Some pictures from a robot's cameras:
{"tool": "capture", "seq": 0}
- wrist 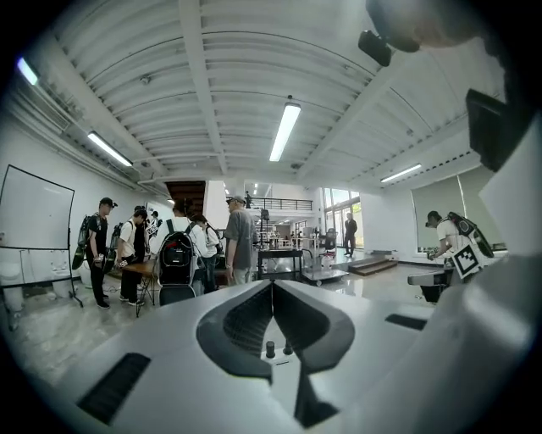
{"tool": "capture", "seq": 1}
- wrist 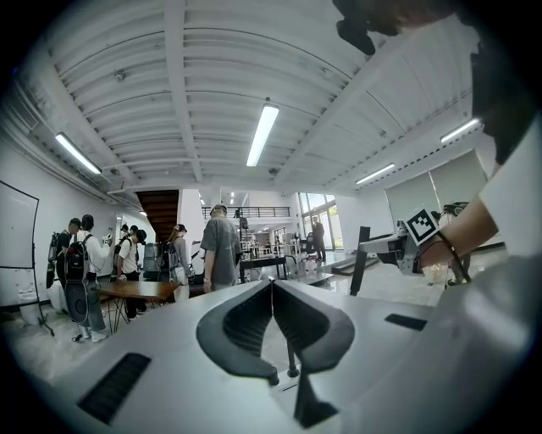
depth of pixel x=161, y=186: 2.46 m.
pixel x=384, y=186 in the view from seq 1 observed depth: 3.48 m.
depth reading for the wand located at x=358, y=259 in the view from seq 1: 0.29 m.
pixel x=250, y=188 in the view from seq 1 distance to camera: 3.21 m.
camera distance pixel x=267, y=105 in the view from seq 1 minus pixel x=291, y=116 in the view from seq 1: -0.44 m.
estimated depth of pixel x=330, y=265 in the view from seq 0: 2.84 m.
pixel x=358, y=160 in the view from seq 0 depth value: 2.47 m.
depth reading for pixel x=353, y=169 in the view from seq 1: 2.92 m.
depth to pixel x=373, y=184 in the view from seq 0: 3.57 m.
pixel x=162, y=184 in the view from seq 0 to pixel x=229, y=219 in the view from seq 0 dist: 3.47 m.
